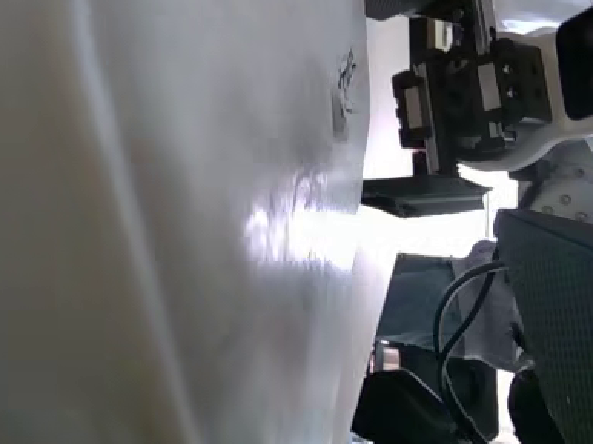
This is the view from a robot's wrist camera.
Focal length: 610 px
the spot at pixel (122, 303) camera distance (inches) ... 2.7
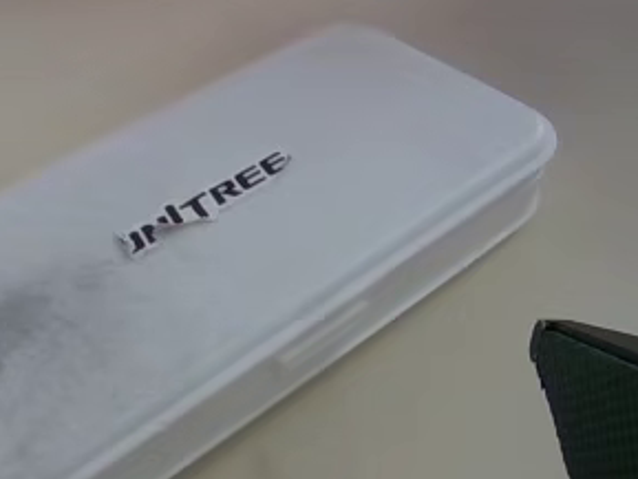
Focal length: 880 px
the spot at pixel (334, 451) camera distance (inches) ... 6.8
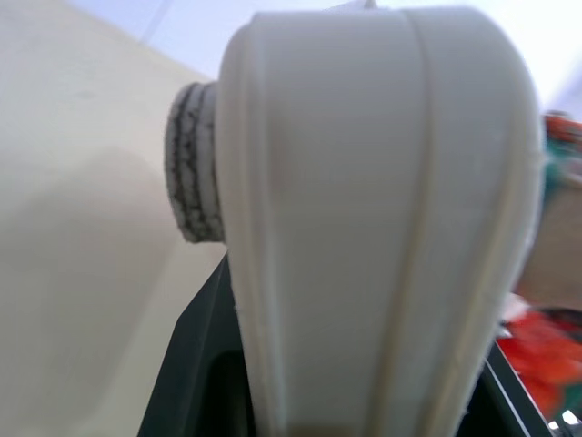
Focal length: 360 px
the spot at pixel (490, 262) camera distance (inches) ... 2.4
